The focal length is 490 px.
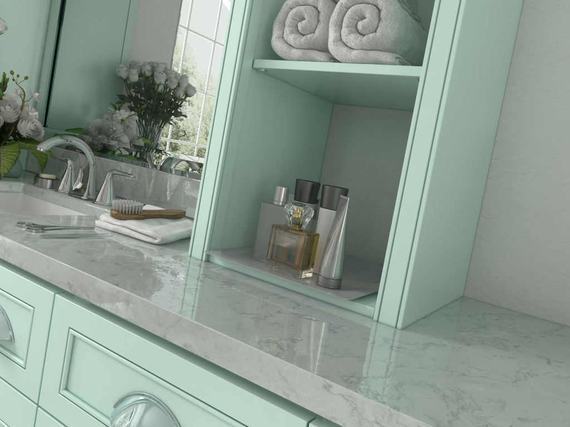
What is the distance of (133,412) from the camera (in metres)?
0.73

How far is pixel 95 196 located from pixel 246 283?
2.94ft

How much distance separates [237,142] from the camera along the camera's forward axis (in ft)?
3.56

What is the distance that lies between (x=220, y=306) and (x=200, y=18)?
1228 mm

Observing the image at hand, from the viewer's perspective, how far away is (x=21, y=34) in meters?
2.11

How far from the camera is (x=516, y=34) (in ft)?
3.80

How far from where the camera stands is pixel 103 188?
1.63 m

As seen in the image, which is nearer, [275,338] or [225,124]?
[275,338]

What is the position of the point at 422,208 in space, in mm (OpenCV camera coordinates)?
(228, 26, 819)

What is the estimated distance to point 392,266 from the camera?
841 mm

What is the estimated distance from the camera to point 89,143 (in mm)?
1983

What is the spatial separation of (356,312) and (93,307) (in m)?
0.46

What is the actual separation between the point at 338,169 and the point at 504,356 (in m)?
0.72

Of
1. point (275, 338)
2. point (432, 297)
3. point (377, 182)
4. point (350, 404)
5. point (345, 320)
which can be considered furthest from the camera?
point (377, 182)

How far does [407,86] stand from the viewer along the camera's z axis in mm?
982

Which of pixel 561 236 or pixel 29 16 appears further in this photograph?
pixel 29 16

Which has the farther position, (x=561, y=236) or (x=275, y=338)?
(x=561, y=236)

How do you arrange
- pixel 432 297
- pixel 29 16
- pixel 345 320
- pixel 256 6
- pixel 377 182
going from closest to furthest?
1. pixel 345 320
2. pixel 432 297
3. pixel 256 6
4. pixel 377 182
5. pixel 29 16

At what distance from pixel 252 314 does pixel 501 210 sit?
0.70 m

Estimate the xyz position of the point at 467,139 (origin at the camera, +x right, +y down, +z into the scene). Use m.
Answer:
(0.36, -0.10, 0.96)

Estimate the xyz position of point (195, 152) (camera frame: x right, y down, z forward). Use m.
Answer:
(-0.31, -0.14, 1.69)

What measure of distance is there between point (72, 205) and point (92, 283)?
937 millimetres

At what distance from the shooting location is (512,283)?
114 cm
